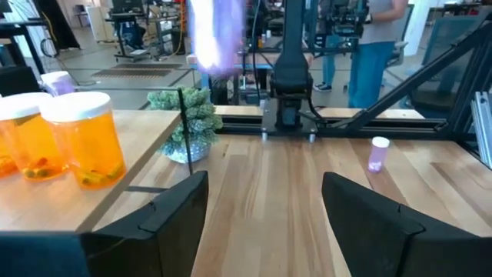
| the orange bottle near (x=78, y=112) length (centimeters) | 7.9 |
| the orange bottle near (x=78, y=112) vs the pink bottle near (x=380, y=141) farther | pink bottle |
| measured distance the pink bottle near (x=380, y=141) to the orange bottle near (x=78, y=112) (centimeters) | 43.6 |
